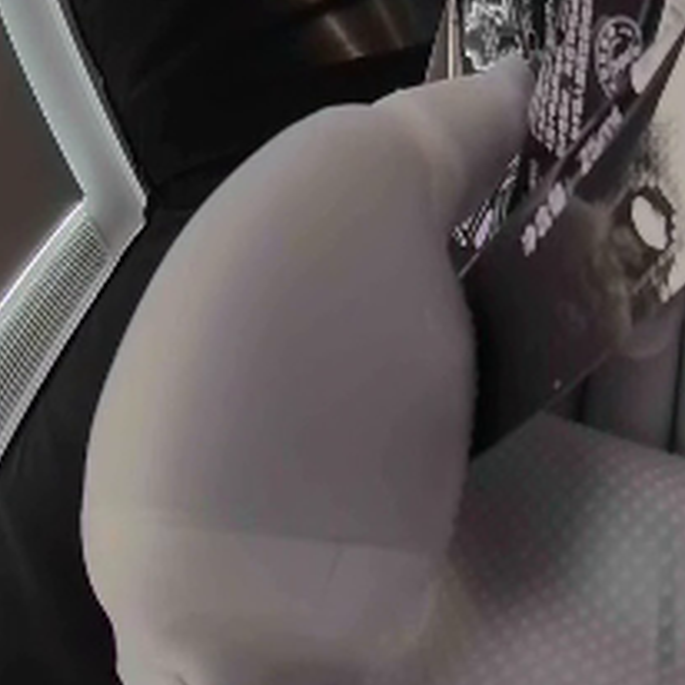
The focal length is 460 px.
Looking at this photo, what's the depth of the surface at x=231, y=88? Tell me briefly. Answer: Estimated at 1.31 m.
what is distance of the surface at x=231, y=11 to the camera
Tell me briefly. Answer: Estimated at 1.15 m.
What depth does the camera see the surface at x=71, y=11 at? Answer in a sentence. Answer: I'd say 1.17 m.
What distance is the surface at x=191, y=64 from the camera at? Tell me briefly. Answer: 1.27 m or so.
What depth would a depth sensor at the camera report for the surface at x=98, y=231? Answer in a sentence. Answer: Its depth is about 1.42 m.
